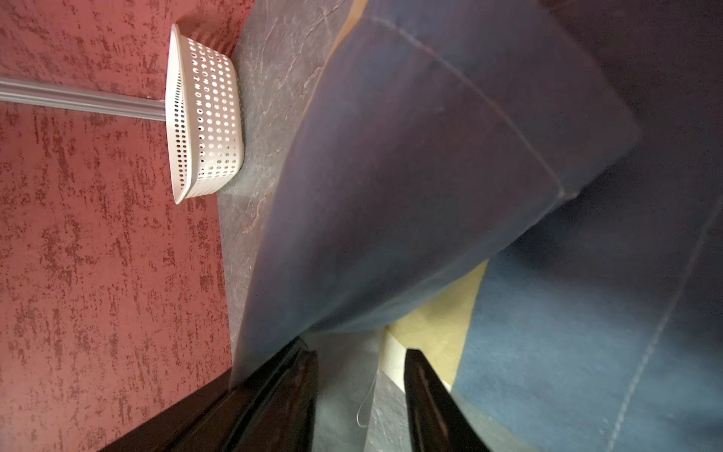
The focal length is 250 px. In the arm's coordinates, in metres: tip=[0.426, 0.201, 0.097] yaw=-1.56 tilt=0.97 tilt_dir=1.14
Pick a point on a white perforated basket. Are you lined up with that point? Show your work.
White perforated basket: at (202, 88)
Where the gripper would land, going straight down: (470, 310)
Error right in the image ≈ -0.396 m
Error up in the image ≈ 0.209 m
Image right, in the arm's axes = (cos(yaw), sin(yaw)) = (cos(-1.56), sin(-1.56)) = (0.011, -1.000)
Image up, in the arm's axes = (-sin(yaw), cos(yaw)) = (1.000, 0.011)
Move = error right × image right + error up × image up = -0.396 × (0.011, -1.000) + 0.209 × (1.000, 0.011) = (0.205, 0.398) m
New position = tip + move = (0.426, 0.201) + (0.205, 0.398) = (0.631, 0.599) m
Length of the move = √(0.205² + 0.398²) = 0.448 m
Lined up (within 0.02 m)? 0.448 ≥ 0.02, so no
